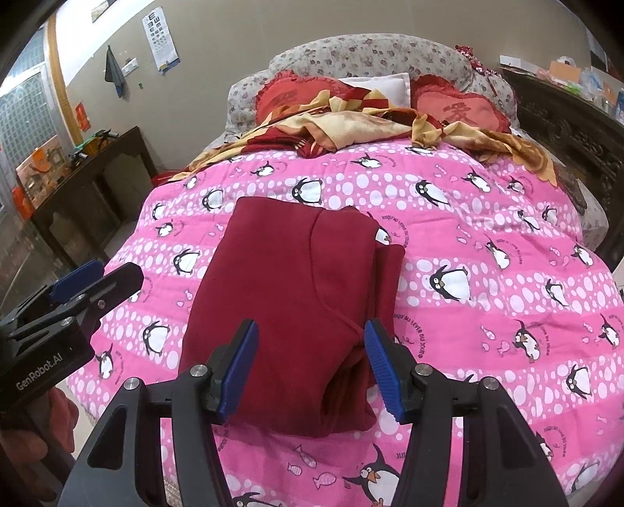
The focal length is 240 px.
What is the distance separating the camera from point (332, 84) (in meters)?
0.637

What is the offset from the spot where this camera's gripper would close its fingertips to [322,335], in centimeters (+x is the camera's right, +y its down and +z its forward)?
(0.6, 2.0, 4.8)

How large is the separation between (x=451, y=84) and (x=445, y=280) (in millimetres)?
953

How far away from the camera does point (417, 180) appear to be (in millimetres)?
313

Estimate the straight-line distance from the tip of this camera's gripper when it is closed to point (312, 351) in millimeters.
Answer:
50

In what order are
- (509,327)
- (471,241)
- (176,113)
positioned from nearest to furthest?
(509,327)
(471,241)
(176,113)

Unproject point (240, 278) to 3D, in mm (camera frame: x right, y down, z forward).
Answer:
(-72, 16, 233)

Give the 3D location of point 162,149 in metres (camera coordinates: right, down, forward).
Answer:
(-1.134, -0.849, 1.409)

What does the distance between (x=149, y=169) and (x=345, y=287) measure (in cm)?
200.6

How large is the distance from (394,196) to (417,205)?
1.41 inches

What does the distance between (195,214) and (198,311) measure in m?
0.276

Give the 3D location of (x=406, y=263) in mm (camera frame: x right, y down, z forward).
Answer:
(112, 1, 272)

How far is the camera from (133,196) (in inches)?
66.25

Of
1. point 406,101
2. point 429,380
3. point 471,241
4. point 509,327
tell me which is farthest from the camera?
point 406,101

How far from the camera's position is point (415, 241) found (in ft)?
0.928

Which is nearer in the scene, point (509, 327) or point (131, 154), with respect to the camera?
point (509, 327)

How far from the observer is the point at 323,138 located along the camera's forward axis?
40.6 centimetres

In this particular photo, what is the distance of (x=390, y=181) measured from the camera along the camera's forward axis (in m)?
0.324

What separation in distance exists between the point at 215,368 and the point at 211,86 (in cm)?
158.1

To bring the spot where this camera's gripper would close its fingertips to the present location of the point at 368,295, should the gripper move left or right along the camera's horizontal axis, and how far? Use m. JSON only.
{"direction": "right", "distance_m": 0.047}

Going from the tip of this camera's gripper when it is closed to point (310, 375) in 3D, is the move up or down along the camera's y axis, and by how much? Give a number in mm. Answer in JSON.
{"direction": "down", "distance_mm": 43}

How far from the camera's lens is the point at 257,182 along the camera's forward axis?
401 mm

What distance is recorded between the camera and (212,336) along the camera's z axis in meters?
0.197

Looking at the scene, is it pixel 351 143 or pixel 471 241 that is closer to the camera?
pixel 471 241

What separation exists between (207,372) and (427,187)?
34.2 cm

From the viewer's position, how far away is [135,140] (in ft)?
4.157

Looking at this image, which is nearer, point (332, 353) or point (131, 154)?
point (332, 353)
